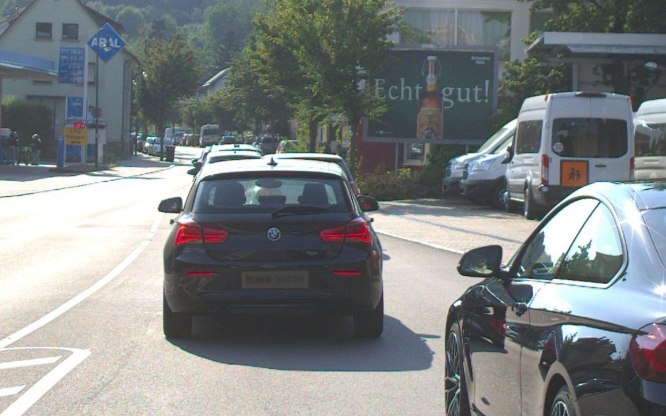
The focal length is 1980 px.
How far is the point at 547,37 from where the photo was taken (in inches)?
2472

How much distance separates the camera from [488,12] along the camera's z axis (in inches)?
2481

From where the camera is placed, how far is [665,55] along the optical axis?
56.5m

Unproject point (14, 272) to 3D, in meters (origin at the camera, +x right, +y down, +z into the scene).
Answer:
(-3.84, 0.77, 23.80)

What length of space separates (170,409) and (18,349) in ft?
12.1

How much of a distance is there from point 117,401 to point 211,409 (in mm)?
643

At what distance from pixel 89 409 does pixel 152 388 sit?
0.93 metres

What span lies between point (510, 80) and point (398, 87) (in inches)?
126

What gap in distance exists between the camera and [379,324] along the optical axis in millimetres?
15350

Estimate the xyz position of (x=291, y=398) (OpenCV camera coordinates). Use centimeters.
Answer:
(-25, 116, 1209)

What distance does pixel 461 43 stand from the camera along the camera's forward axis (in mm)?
56810

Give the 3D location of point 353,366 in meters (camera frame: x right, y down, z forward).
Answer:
(0.14, 1.11, 14.01)

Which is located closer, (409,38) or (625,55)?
(625,55)

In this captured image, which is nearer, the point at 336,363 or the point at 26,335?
the point at 336,363

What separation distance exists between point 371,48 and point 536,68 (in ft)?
19.7

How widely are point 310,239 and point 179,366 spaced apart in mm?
1617

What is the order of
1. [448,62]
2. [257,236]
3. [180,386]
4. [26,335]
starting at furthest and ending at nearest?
[448,62] > [26,335] > [257,236] > [180,386]

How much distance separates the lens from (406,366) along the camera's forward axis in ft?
46.0

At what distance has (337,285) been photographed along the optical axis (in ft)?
49.0

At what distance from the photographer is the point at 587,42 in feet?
175

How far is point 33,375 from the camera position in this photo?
43.9 feet

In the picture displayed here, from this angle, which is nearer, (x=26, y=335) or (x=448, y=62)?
(x=26, y=335)

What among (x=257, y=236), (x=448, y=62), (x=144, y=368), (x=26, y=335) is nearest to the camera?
(x=144, y=368)
